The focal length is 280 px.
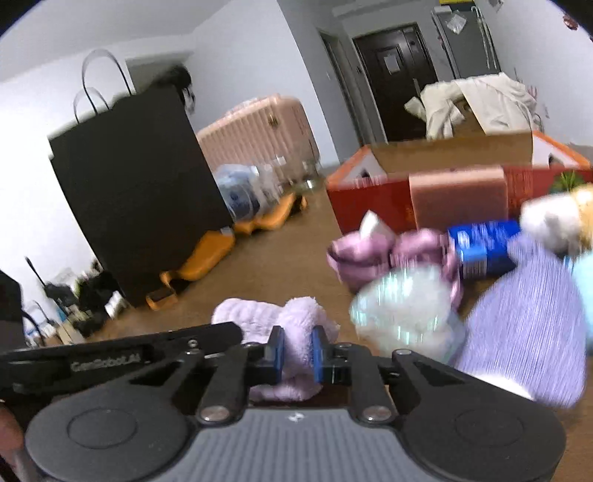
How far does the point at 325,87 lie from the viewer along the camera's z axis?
2.639 metres

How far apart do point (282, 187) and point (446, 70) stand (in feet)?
14.687

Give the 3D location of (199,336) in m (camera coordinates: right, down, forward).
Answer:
(-0.051, 0.036, 0.132)

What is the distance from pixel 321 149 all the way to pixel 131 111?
2735mm

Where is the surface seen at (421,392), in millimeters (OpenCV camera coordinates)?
(32, 33, 61)

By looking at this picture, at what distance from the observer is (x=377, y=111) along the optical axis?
13.502ft

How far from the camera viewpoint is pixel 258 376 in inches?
3.57

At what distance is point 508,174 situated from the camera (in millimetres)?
200

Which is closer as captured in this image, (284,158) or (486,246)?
(486,246)

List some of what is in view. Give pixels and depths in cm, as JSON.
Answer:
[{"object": "ribbed pink suitcase", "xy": [256, 136], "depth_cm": 64.5}, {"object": "tall black paper bag", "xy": [136, 193], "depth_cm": 38.2}]

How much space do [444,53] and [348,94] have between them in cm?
186.5

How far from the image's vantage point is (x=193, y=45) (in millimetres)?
2500

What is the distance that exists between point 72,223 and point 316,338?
2636 mm

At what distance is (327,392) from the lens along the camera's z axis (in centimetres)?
16.1

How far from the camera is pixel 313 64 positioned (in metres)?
2.435

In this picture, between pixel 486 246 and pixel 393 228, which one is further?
pixel 393 228

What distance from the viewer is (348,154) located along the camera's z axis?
10.022ft

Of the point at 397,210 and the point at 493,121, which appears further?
the point at 493,121
